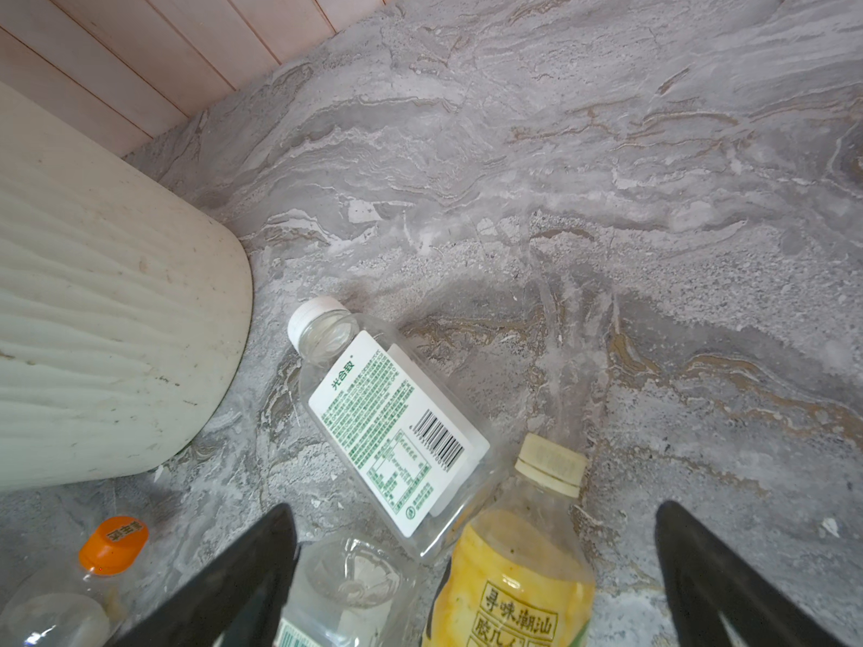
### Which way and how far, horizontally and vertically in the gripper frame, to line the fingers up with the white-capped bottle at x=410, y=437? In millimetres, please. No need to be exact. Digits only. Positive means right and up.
[-30, -48]

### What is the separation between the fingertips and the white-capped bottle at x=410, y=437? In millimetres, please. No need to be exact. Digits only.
96

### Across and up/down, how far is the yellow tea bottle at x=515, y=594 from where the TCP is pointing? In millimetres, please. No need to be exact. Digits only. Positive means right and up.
[+17, -60]

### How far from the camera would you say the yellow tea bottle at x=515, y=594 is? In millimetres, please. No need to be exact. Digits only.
135

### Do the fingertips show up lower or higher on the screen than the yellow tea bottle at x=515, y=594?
higher

